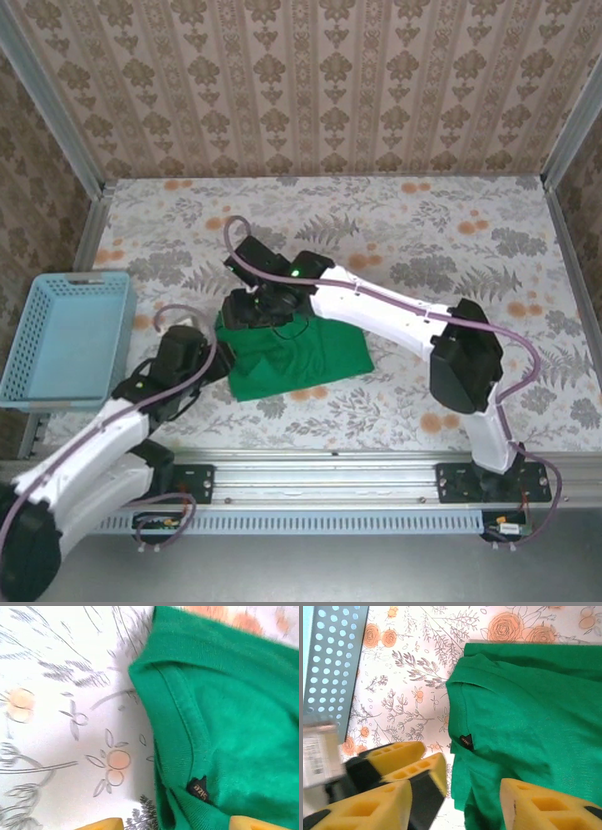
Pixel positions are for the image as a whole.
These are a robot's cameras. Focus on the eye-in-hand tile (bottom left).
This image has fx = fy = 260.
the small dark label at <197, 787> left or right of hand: right
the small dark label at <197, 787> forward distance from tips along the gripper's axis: 1.5 in
